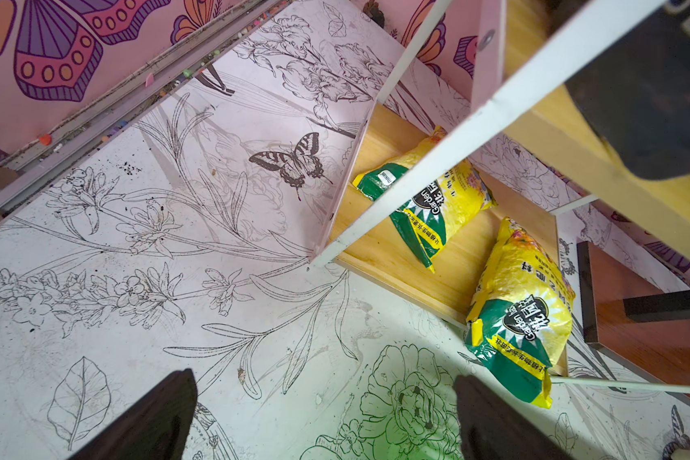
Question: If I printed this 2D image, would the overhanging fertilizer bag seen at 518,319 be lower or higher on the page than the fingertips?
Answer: Higher

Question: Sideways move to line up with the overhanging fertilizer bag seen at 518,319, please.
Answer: Right 17.0 centimeters

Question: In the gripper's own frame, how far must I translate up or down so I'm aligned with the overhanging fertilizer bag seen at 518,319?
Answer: Down 8.4 centimeters

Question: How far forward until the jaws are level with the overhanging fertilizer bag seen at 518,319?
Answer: 12.0 centimeters

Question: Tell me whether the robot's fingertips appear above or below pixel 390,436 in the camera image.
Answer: Above

